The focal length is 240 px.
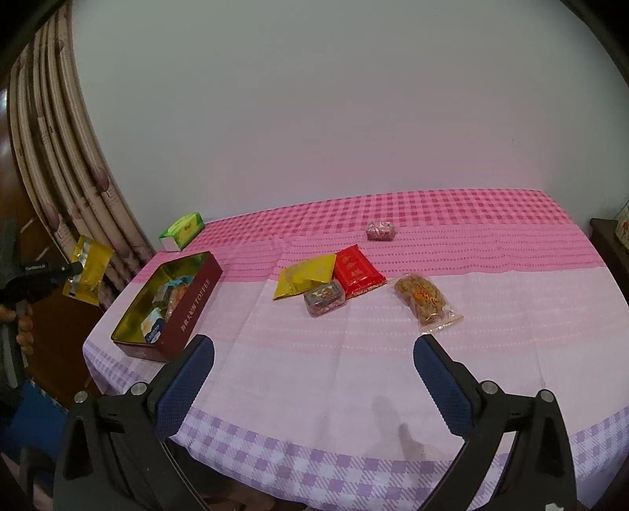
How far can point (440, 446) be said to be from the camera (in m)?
0.15

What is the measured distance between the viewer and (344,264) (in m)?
0.37

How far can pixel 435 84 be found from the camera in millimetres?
345

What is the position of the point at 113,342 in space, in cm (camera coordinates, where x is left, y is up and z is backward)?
(46.7, -17.6, -39.5)

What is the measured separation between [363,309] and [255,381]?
0.16m

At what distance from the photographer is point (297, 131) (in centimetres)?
50.8

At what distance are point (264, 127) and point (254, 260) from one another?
33.3cm

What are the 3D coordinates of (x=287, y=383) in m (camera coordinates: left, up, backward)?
(0.030, -0.132, -0.249)

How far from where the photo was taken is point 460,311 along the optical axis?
252 millimetres

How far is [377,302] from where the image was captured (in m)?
0.31

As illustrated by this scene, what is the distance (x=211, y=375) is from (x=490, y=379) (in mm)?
335

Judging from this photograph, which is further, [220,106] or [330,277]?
[220,106]

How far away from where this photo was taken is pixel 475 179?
0.45 m

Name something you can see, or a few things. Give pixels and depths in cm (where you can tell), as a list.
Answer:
- red packet (358, 269): 34.8 cm
- clear cookie bag (423, 299)
- pink sweet (380, 230): 39.8 cm
- small brown box (324, 301): 30.8 cm
- dark red tin (193, 311): 37.4 cm
- yellow packet (305, 275): 35.9 cm

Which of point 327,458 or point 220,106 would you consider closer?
point 327,458

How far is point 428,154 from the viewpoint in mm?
453

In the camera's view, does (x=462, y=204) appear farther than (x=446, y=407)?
Yes

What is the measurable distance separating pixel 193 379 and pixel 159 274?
52.1 cm
